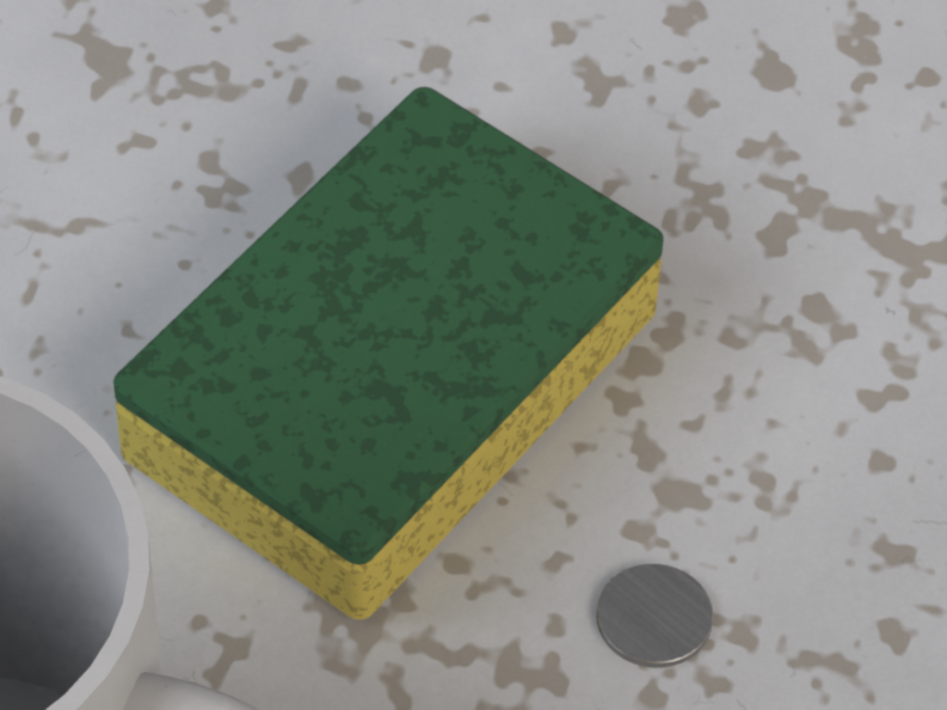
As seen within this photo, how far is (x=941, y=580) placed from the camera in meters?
0.636

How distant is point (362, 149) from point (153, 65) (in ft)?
0.211

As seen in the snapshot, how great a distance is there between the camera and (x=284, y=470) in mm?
617

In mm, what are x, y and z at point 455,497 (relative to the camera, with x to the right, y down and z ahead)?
(-3, 26, 630)

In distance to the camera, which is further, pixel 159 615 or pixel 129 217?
pixel 129 217

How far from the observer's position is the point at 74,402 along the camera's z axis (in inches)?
25.77

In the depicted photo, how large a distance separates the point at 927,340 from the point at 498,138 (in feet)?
0.295

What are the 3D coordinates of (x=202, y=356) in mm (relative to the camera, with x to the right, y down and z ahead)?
(-49, 0, 630)

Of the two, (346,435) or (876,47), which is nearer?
(346,435)

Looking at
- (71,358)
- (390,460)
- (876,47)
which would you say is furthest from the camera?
(876,47)

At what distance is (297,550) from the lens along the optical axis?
622mm

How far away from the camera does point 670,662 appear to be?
2.044 feet

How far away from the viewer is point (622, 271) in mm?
643

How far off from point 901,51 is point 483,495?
0.453 ft

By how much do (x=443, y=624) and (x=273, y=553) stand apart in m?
0.033

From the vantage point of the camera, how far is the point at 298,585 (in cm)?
63.3

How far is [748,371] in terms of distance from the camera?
66.2 cm
